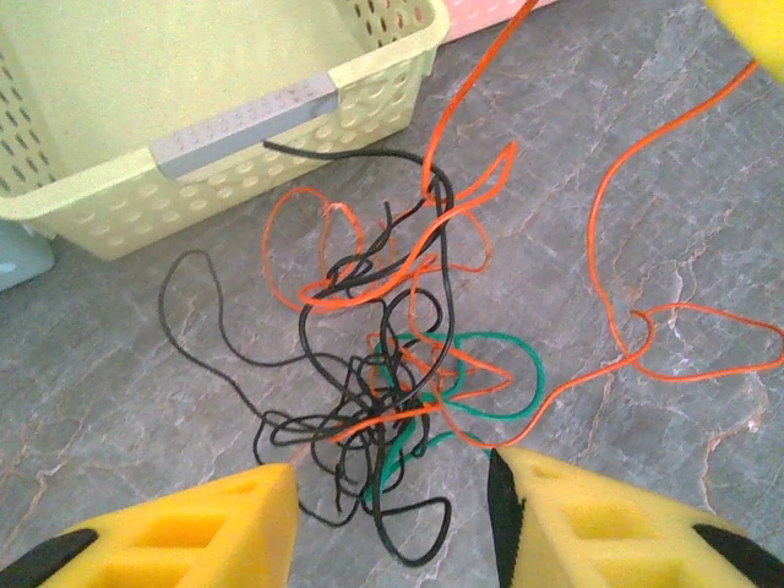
Operator: For alignment with the yellow perforated plastic basket at (140, 104), what lateral step should the arm take, in mm? Number only. Positive means right.
Robot: -151
Operator: how far forward must the claw go to be level with the yellow perforated plastic basket at (140, 104)
[mm] Number only.
Robot: 233
Operator: Up or down, and how much, to bring the fingers in line with the yellow perforated plastic basket at (140, 104) in the wrist camera picture, in mm? Number only. Use signs: + is down.
Robot: -50
